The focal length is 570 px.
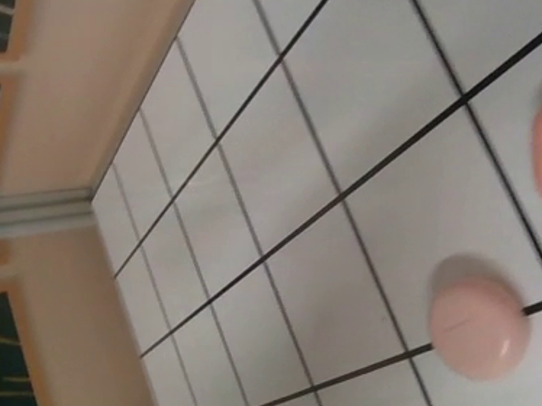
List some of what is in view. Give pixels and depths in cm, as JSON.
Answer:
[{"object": "pink round case", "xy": [477, 328], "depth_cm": 25.4}]

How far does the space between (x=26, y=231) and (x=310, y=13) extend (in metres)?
0.518

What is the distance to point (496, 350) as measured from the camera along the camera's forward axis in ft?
0.817

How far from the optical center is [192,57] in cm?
46.7

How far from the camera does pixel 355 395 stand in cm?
35.6

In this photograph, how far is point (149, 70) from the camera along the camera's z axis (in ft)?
1.753

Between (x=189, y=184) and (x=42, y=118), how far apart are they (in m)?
0.195

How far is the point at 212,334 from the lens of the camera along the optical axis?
500 millimetres

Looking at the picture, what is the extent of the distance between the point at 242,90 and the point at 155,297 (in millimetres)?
268

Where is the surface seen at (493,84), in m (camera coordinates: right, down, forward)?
(0.099, -0.052, 0.258)

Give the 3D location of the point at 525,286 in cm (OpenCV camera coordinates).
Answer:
(11.5, 3.8, 25.4)

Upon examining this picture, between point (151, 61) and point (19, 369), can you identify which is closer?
point (151, 61)

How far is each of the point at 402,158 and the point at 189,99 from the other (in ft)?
0.748

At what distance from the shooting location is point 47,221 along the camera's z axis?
732mm

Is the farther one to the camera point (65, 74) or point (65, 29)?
point (65, 74)

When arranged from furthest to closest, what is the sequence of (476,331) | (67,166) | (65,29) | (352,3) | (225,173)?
1. (67,166)
2. (65,29)
3. (225,173)
4. (352,3)
5. (476,331)

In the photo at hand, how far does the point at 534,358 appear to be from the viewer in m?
0.253

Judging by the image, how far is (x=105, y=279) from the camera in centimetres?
74.4
